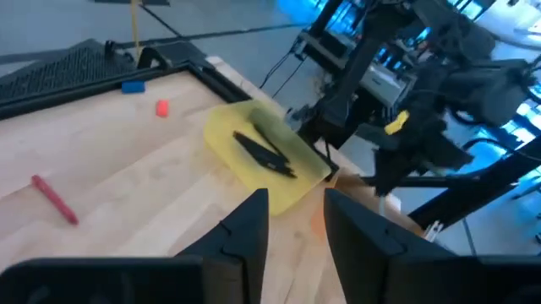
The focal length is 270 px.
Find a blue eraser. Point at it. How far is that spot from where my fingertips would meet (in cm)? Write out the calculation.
Where the fingertips would meet: pixel (297, 202), depth ≈ 11.0 cm
Blue eraser: pixel (132, 87), depth ≈ 55.8 cm
Forward = object depth − fingertip depth = 55.8 − 11.0 = 44.8 cm
Right of the fingertips ≈ -29.8 cm
Down from the fingertips ≈ -15.7 cm
Total distance = √(forward² + right² + down²) = √(44.8² + (-29.8)² + (-15.7)²) = 56.0 cm
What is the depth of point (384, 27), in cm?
56.9
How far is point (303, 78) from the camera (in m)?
3.60
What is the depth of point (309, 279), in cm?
47.5
